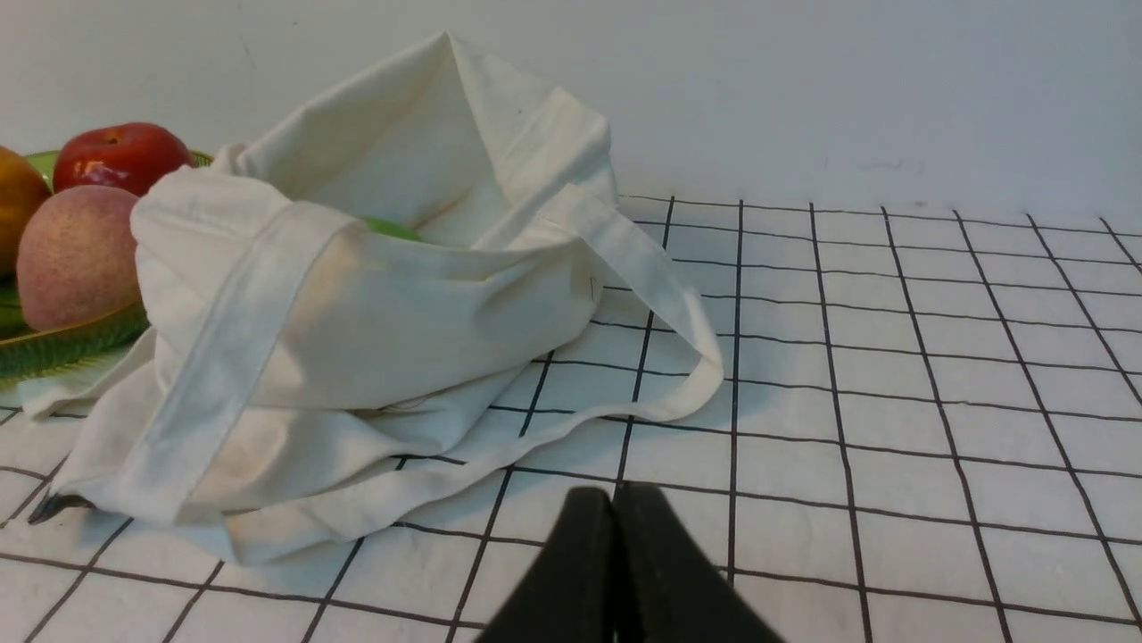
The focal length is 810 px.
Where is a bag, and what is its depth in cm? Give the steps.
Location: (326, 320)
Edge pixels: (98, 399), (615, 206)
Apparent size = √((615 − 98)² + (399 − 206)²) = 552 px
Actual size ≈ 23.4 cm
Depth = focal length × actual size / apparent size = 810 × 23.4 / 552 = 34.3 cm
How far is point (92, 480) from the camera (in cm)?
29.1
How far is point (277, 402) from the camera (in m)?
0.337
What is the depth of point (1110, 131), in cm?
54.6
